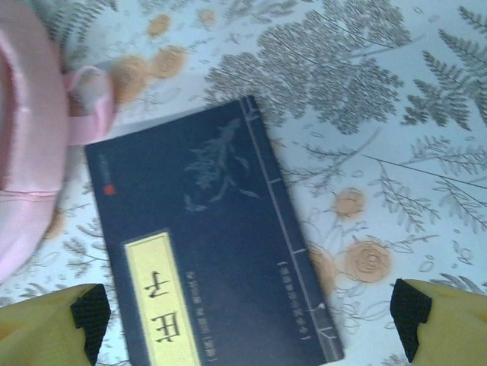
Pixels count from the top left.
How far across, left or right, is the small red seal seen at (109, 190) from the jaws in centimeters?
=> left by 9.7
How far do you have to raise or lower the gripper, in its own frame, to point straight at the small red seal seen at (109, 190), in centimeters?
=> down by 2.2
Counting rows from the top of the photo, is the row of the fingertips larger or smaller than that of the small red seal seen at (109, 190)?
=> larger
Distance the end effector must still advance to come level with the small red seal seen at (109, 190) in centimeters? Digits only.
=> 11.9
